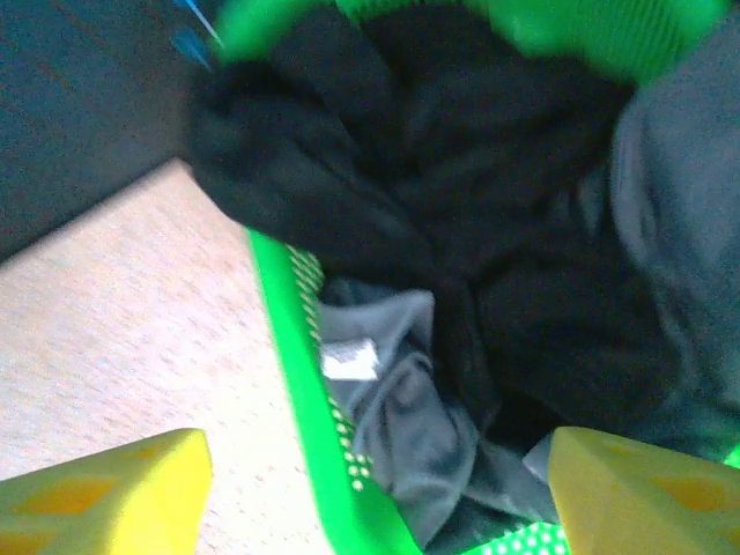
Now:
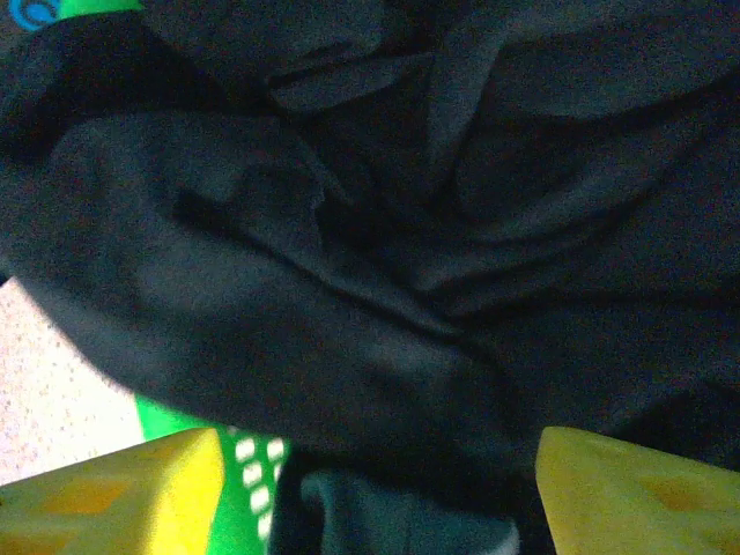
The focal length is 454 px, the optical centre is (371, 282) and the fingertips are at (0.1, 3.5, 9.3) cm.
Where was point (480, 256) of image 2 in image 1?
[425, 186]
